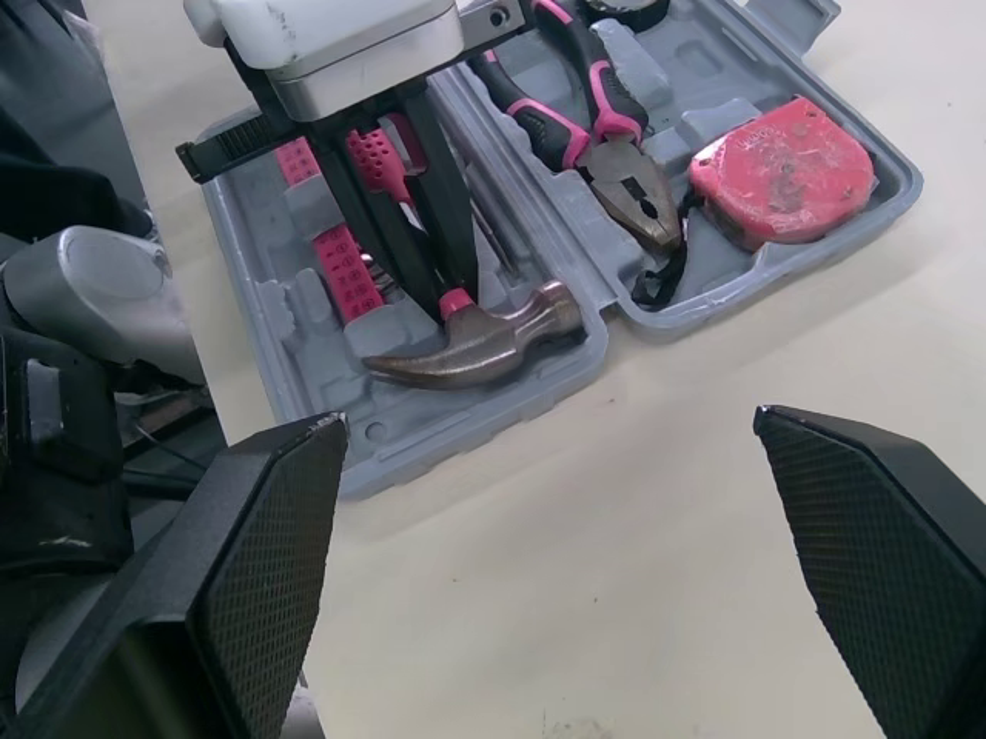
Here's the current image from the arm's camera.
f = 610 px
Measured point to point, the red tape measure at [778, 171] and the hammer at [479, 344] are 13 cm apart.
Measured across, the red tape measure at [778, 171] comes to 6 cm.
The hammer at [479, 344] lies at roughly 22 cm from the camera.
